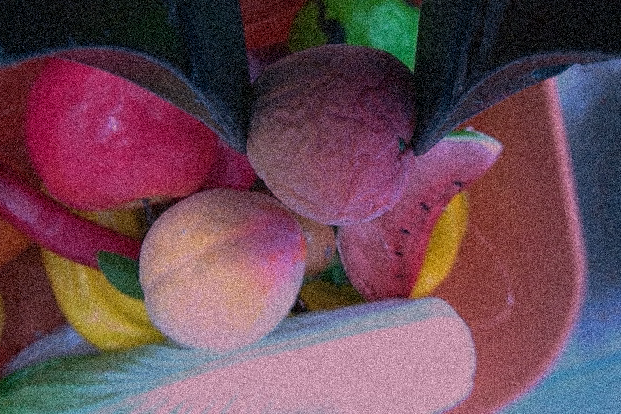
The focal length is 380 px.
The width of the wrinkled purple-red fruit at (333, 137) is 5 cm.
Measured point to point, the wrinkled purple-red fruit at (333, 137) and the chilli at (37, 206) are 15 cm apart.
